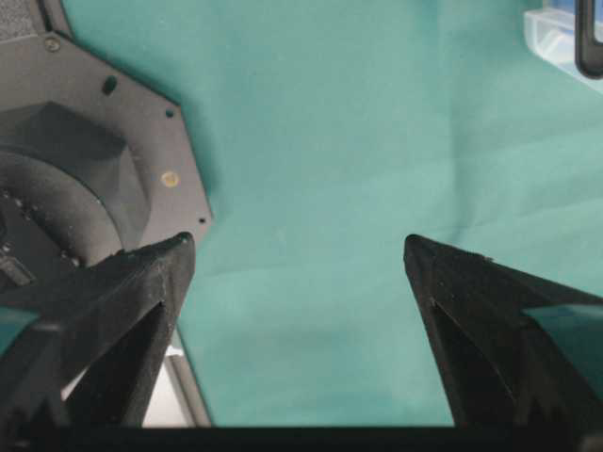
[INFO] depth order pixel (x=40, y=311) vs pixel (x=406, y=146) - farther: pixel (x=406, y=146)
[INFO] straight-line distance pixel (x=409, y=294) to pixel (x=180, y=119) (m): 0.234
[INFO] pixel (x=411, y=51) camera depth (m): 0.396
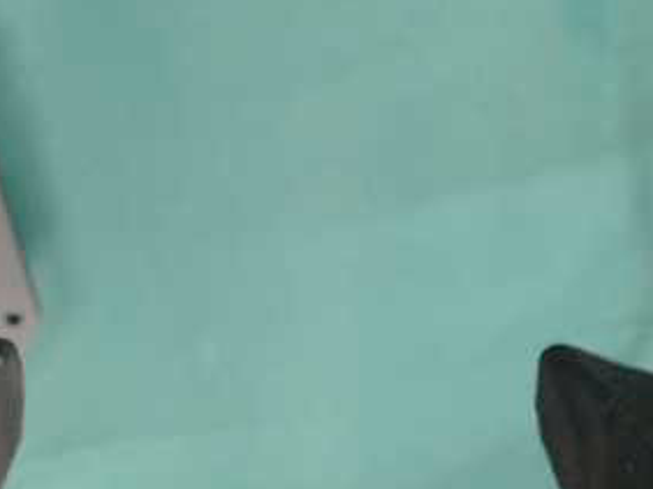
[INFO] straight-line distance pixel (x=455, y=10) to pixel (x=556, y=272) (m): 0.091
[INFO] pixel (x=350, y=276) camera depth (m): 0.446
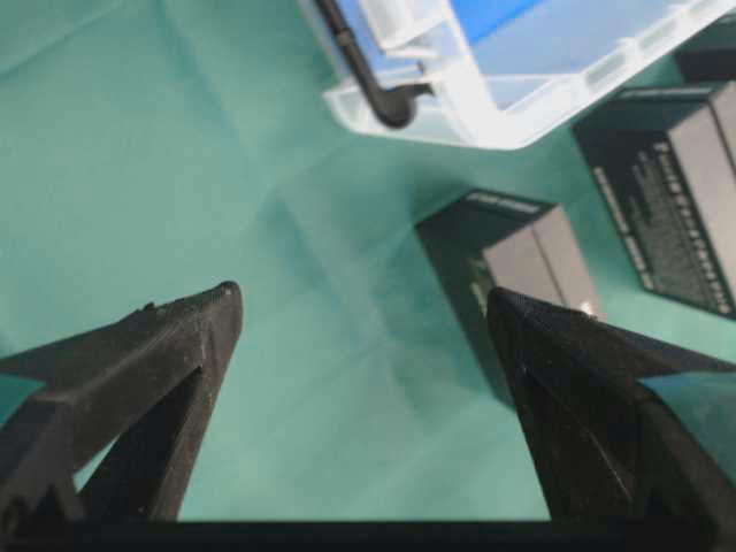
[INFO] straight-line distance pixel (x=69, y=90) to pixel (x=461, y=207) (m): 0.228
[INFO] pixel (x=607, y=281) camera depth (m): 0.519
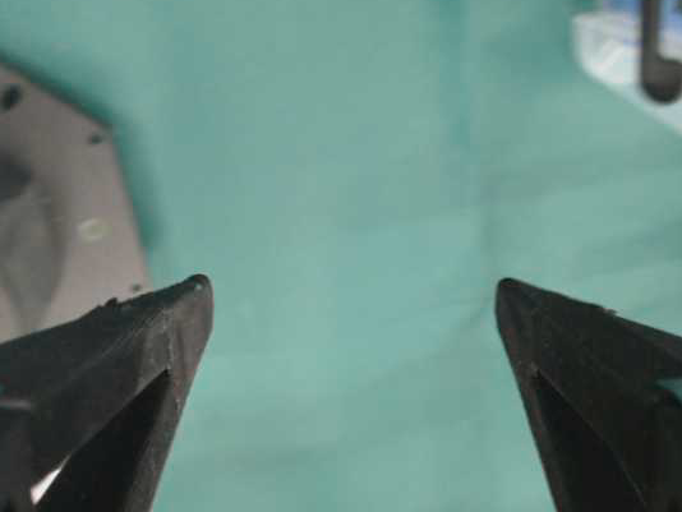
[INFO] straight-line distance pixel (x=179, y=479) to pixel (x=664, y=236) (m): 0.323
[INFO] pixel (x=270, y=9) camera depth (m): 0.381
